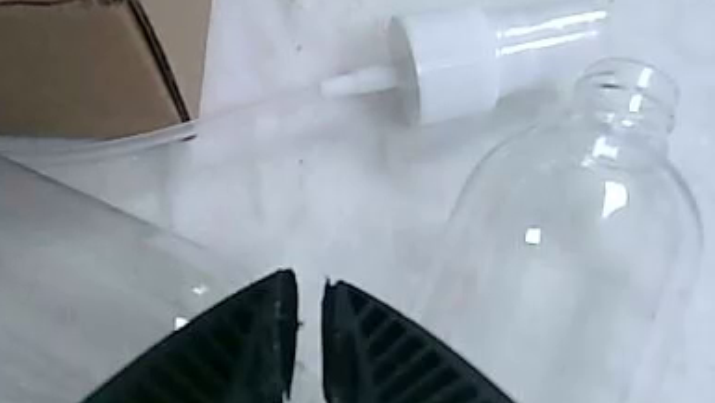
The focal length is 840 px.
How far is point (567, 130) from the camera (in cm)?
18.1
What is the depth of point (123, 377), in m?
0.109
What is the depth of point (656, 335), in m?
0.165
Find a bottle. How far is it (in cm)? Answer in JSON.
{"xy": [565, 264], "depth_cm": 17.0}
